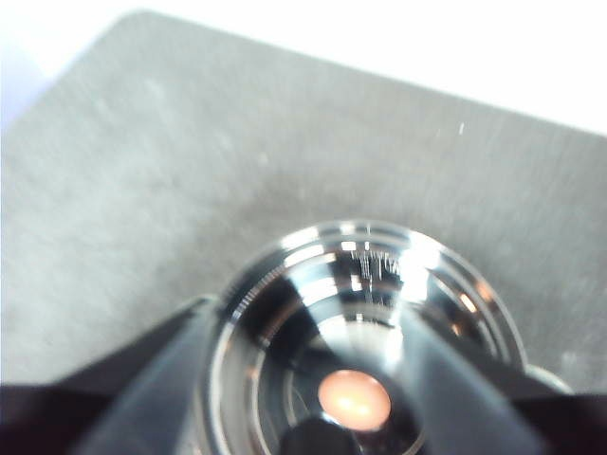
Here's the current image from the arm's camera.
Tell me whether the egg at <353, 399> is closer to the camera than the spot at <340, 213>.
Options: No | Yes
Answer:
Yes
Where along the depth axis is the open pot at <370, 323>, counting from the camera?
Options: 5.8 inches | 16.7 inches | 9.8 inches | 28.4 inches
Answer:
16.7 inches
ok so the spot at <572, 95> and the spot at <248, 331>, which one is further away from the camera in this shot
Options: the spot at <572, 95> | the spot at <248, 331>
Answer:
the spot at <572, 95>
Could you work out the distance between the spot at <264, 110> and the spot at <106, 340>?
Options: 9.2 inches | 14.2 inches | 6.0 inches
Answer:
14.2 inches
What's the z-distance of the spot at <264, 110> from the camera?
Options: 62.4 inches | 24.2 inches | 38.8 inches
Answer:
24.2 inches
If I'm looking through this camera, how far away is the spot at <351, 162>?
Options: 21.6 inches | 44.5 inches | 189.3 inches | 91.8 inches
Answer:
21.6 inches
